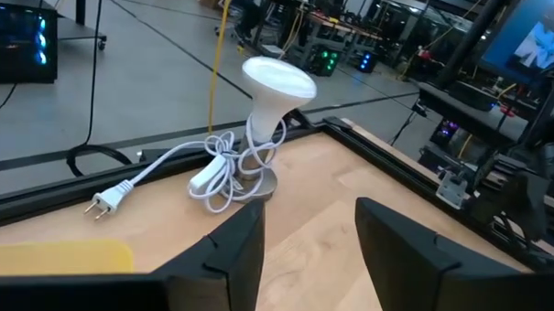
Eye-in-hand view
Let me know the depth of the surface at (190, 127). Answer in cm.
Roughly 214.4 cm from the viewpoint.

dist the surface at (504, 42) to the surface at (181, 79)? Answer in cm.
Around 252.9 cm, point to point.

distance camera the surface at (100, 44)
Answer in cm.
Estimated at 266.0 cm.

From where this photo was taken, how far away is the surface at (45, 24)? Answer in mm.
The depth is 1801 mm.

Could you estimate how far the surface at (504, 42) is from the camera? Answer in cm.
About 82.7 cm from the camera.

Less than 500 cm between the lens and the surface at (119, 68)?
Yes

